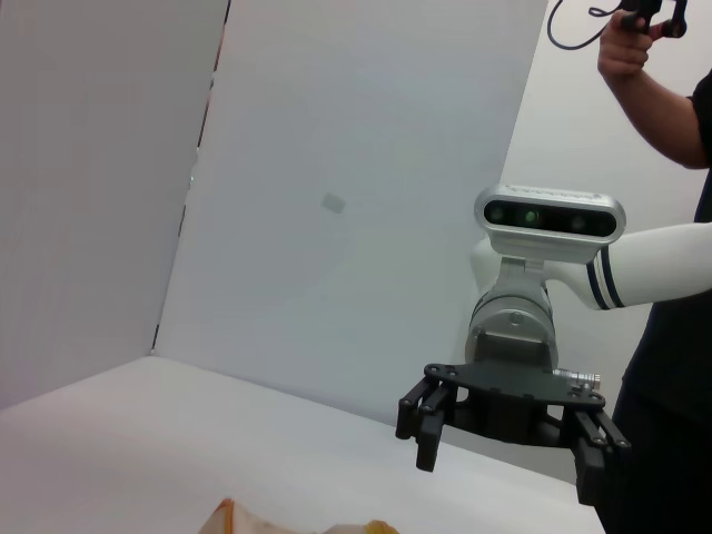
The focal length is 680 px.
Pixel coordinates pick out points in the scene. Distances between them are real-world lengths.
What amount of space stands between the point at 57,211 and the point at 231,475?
11.87 inches

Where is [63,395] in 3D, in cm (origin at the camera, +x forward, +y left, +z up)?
(72.1, 30.0, -13.2)

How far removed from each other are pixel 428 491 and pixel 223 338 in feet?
1.198

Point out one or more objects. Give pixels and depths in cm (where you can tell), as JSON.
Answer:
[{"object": "bag", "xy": [227, 518], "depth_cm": 30.2}, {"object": "person", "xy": [668, 99]}]

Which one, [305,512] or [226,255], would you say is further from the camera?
[226,255]

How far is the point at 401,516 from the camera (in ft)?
2.063

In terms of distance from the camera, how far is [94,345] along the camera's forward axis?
2.582ft

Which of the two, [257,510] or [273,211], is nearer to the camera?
[257,510]

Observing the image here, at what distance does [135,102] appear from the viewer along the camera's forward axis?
74.4 centimetres

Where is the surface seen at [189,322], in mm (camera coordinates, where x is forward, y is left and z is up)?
(935, 219, -72)

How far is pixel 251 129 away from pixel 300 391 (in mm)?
358

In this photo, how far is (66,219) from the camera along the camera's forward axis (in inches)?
26.53

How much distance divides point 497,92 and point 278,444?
0.509 metres

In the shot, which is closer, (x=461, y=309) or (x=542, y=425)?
(x=542, y=425)

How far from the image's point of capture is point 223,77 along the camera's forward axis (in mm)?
913

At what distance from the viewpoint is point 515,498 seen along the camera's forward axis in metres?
0.741

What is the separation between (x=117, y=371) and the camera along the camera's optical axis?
2.748 feet

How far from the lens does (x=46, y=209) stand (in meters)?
0.641
